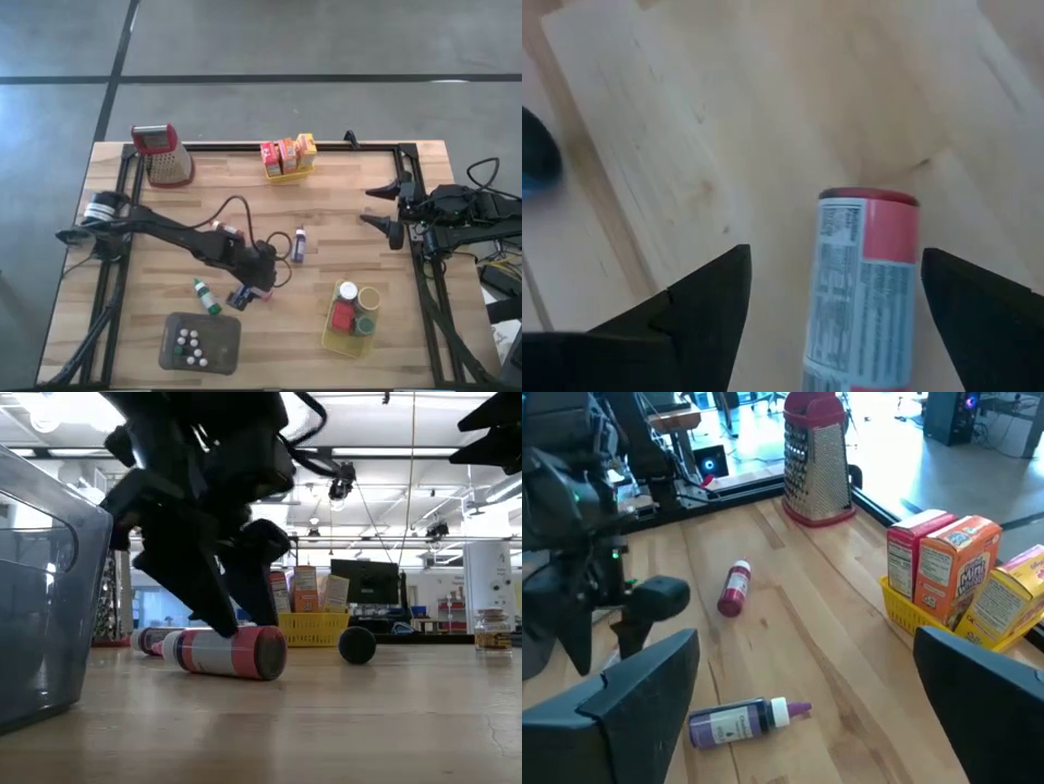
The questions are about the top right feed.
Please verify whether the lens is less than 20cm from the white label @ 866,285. Yes.
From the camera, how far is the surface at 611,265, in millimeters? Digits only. 144
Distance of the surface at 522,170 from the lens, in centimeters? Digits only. 13.1
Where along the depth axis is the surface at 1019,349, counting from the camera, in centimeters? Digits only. 6.2
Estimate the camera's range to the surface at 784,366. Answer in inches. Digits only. 5.2
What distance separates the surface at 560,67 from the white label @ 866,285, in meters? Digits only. 0.160
